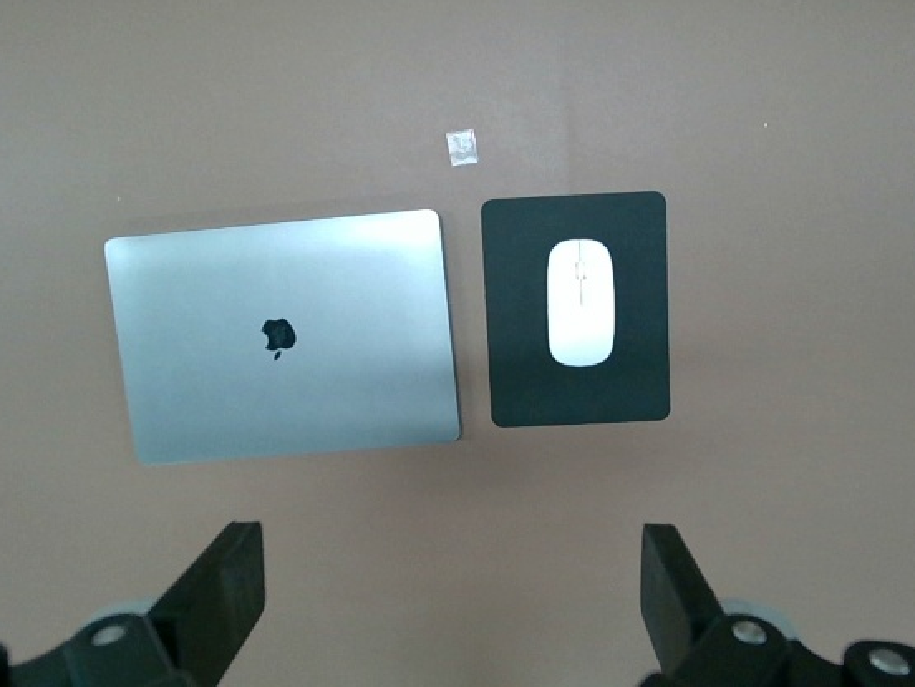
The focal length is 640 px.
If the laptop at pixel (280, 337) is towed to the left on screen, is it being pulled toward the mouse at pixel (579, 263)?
no
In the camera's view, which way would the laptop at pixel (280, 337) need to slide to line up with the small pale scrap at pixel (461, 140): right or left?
right
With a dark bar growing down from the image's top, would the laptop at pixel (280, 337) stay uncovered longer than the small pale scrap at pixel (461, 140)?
yes
